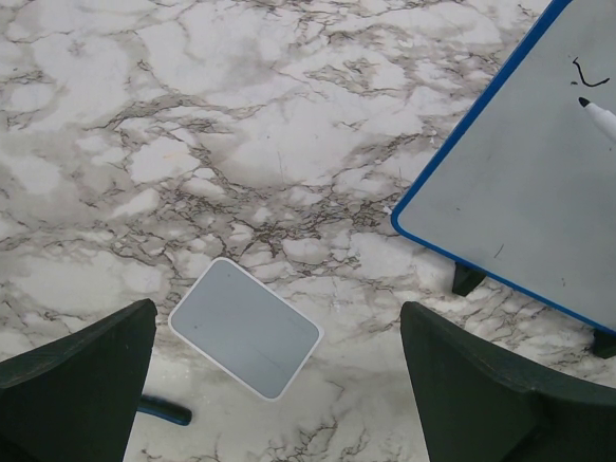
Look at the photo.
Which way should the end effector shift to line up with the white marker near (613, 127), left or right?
Confirmed: right.

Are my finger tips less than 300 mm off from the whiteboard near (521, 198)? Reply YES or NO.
YES

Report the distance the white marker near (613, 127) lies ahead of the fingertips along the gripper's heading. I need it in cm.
That'd be 11.2 cm.

